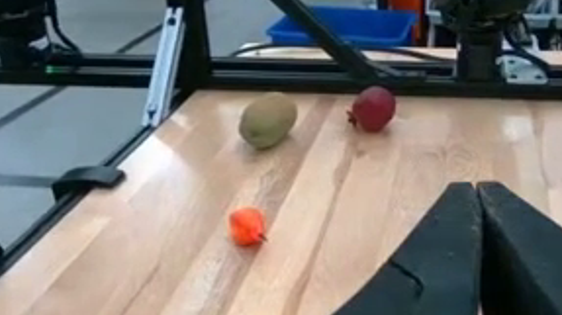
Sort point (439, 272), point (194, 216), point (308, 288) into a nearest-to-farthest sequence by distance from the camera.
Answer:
point (439, 272) < point (308, 288) < point (194, 216)

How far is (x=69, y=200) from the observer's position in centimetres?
62.4

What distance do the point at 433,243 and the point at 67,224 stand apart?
546mm

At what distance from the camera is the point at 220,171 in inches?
25.33

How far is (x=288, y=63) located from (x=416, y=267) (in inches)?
30.73

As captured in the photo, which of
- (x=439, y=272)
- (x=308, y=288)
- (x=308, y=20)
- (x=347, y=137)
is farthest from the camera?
(x=308, y=20)

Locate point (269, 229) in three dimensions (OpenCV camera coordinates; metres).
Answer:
(-0.007, 0.059, 0.545)

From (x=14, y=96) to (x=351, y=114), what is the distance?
280.5cm

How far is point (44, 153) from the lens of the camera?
263.3 cm

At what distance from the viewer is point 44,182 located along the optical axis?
2.423 m

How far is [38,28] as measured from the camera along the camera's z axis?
0.885 metres

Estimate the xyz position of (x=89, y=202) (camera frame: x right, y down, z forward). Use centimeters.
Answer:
(-16.6, 3.8, 61.7)

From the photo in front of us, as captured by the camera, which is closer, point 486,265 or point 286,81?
point 486,265

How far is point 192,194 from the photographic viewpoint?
607 millimetres

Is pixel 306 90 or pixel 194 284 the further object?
pixel 306 90

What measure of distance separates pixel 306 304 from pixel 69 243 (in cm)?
21.3

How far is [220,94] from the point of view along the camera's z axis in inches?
32.26

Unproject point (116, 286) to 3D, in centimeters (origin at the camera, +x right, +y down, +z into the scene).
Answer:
(-11.5, 9.3, 50.3)

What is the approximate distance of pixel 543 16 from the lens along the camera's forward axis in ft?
7.087

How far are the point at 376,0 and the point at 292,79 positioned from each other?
2.119 m

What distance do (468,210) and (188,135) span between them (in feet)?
2.119

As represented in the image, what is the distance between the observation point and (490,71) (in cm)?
73.3
